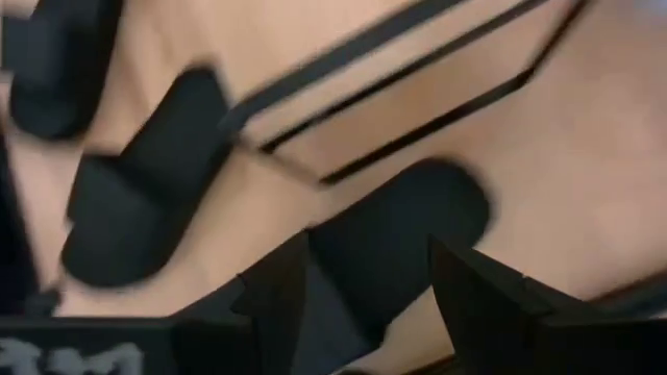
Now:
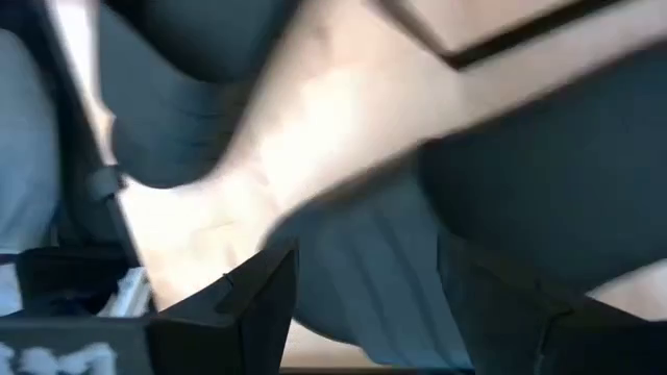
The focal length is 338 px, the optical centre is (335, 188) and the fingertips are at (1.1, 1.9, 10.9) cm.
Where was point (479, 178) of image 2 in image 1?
[343, 242]
